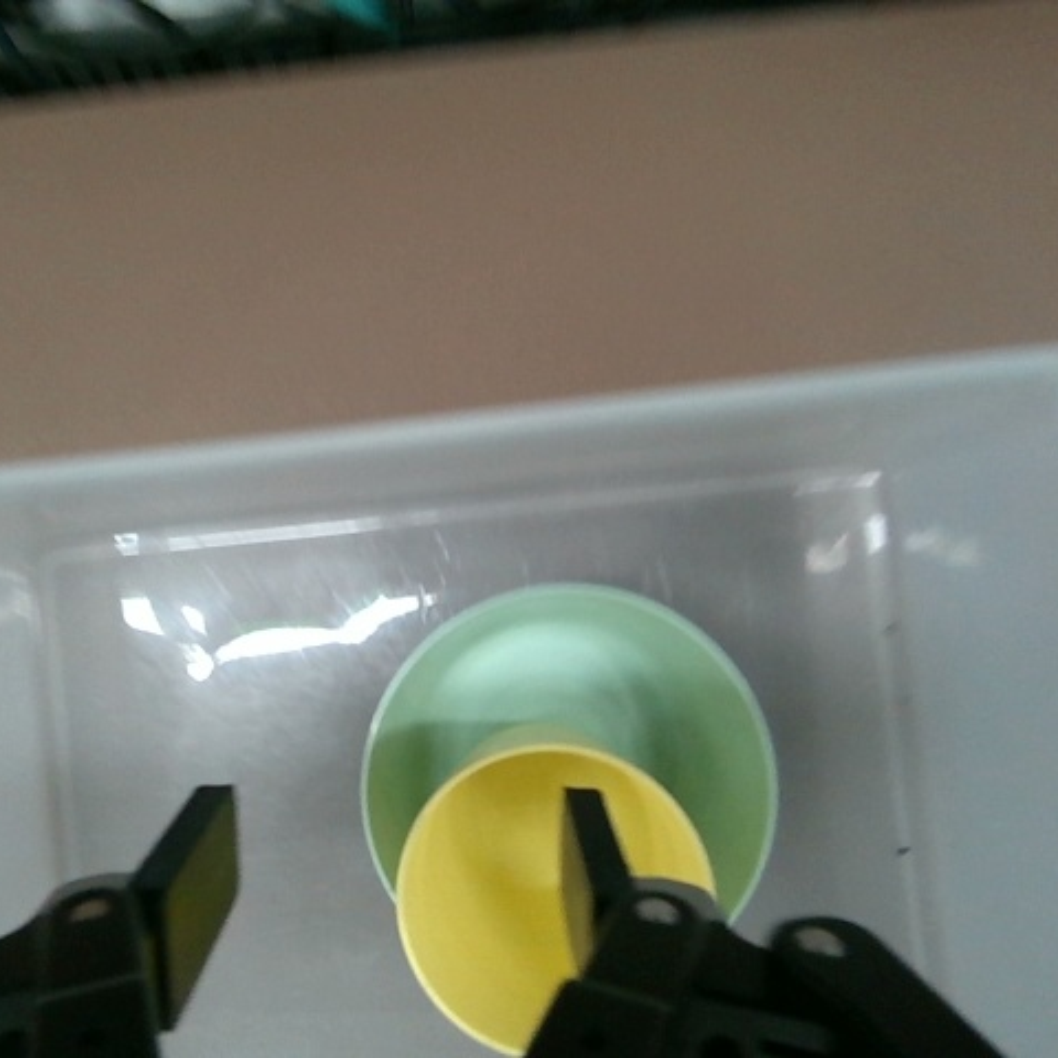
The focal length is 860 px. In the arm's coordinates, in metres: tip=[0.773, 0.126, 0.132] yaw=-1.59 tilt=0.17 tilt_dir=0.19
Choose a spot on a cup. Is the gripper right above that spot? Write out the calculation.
Cup: at (501, 935)
Spot straight below the gripper: (433, 755)
Gap right in the picture ≈ 0.021 m
Gap up in the picture ≈ -0.046 m
Picture right, in the arm's axes = (cos(yaw), sin(yaw)) = (cos(-1.59), sin(-1.59)) = (-0.019, -1.000)
Picture up, in the arm's axes = (-sin(yaw), cos(yaw)) = (1.000, -0.019)
Move = gap right × picture right + gap up × picture up = 0.021 × (-0.019, -1.000) + (-0.046) × (1.000, -0.019) = (-0.046, -0.020) m
New position = tip + move = (0.773, 0.126) + (-0.046, -0.020) = (0.727, 0.106) m
Distance to move = √((-0.046)² + (-0.020)²) = 0.050 m
Lined up (within 0.02 m)? 0.050 ≥ 0.02, so no
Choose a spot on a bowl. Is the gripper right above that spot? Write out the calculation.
Bowl: at (620, 673)
Spot straight below the gripper: (433, 755)
Gap right in the picture ≈ 0.064 m
Gap up in the picture ≈ 0.026 m
Picture right, in the arm's axes = (cos(yaw), sin(yaw)) = (cos(-1.59), sin(-1.59)) = (-0.019, -1.000)
Picture up, in the arm's axes = (-sin(yaw), cos(yaw)) = (1.000, -0.019)
Move = gap right × picture right + gap up × picture up = 0.064 × (-0.019, -1.000) + 0.026 × (1.000, -0.019) = (0.025, -0.064) m
New position = tip + move = (0.773, 0.126) + (0.025, -0.064) = (0.798, 0.062) m
Distance to move = √(0.025² + (-0.064)²) = 0.069 m
Lined up (within 0.02 m)? 0.069 ≥ 0.02, so no
